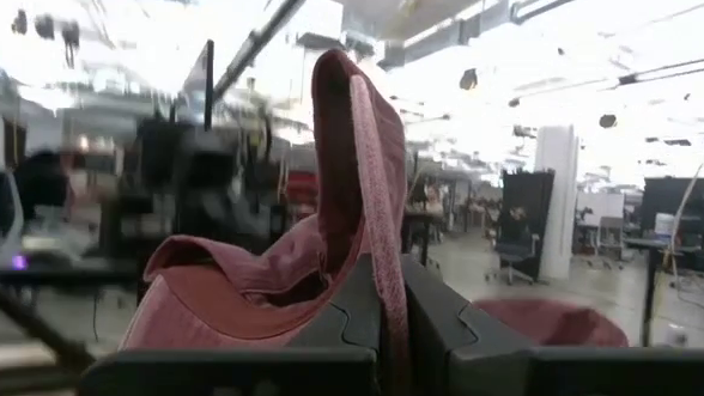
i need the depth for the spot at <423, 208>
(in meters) Roughly 5.247 meters
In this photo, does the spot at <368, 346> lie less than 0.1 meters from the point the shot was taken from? Yes
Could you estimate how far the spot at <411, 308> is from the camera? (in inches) Roughly 3.1 inches
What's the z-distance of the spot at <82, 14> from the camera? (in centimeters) Roughly 401.6 centimeters
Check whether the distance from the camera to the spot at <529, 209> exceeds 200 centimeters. Yes
